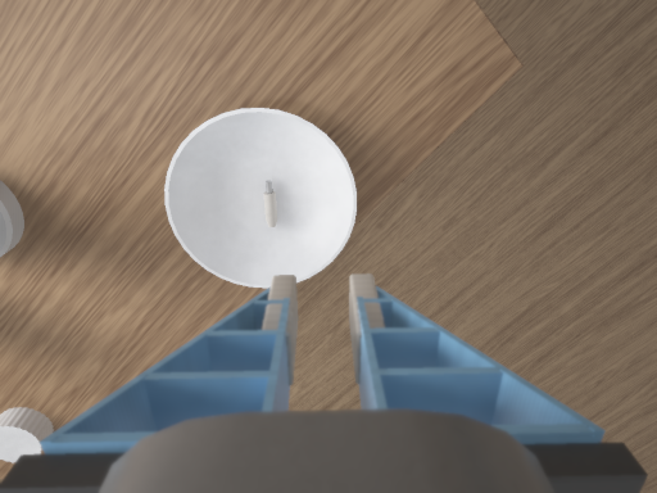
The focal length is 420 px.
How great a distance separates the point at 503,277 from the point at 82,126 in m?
1.09

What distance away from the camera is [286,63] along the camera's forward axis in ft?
1.08

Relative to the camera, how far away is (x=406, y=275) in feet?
3.74

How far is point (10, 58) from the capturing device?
1.039 ft

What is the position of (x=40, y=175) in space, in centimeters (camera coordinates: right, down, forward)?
(-24.5, -6.1, 35.6)

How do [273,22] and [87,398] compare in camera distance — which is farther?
[87,398]

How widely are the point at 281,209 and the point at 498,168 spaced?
804mm

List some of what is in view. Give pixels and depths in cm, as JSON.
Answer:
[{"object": "cap", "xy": [22, 433], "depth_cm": 44.9}, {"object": "plug", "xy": [270, 204], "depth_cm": 36.6}, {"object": "bowl", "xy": [234, 197], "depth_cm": 37.1}]

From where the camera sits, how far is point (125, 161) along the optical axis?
0.36 meters

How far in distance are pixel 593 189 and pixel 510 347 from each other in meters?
0.51

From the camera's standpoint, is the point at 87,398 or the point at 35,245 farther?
the point at 87,398

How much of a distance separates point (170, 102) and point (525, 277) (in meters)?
1.09

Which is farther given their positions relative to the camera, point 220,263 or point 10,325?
point 10,325

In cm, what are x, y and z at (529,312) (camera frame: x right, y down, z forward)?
(58.6, 19.3, 122.2)

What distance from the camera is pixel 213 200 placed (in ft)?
1.22

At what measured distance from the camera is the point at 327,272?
3.674ft

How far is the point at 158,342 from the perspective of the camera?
17.31 inches

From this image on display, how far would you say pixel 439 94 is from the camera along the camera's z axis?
0.35 m
